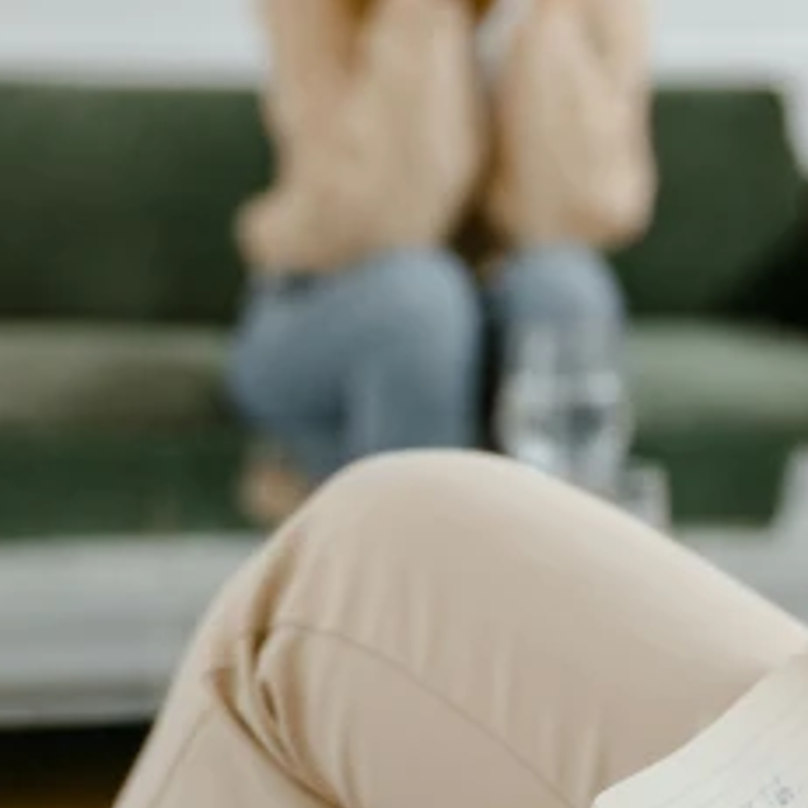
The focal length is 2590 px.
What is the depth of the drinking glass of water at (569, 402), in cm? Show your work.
Edges: (593, 333), (593, 495)
Actual span: about 13.4 cm
Apparent span = 495 - 333 = 162 px
Distance = focal length * actual span / apparent span = 2590 * 13.4 / 162 = 214.2 cm
